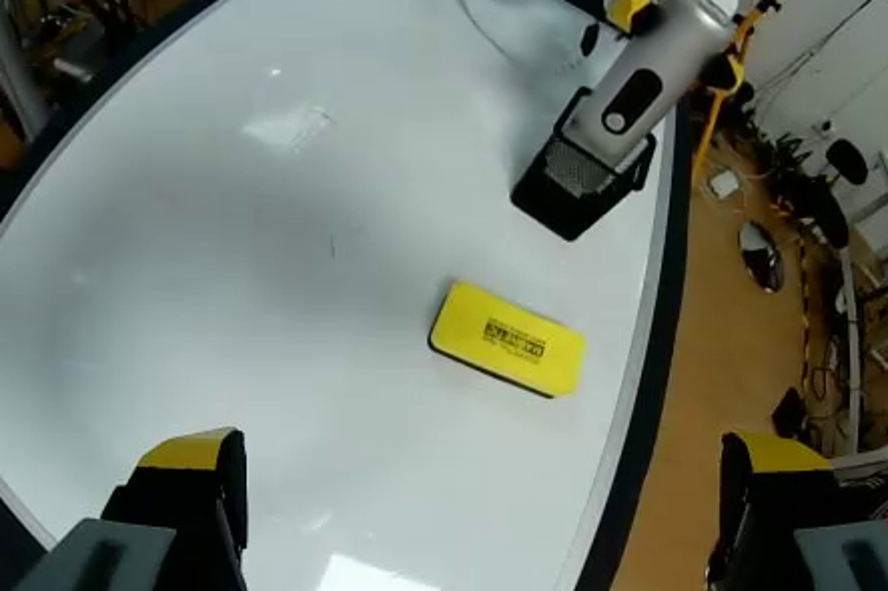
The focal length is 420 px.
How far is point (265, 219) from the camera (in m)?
0.293
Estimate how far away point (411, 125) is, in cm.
37.3
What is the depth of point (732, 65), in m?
0.202
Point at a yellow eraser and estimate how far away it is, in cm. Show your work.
Location: (480, 331)
Opposite edges: (439, 311), (578, 373)
Size in the image = √((578 − 439)² + (373 − 311)²) = 152 px
True size ≈ 10.9 cm
Depth = focal length × true size ÷ size in the image = 420 × 10.9 ÷ 152 = 30.1 cm
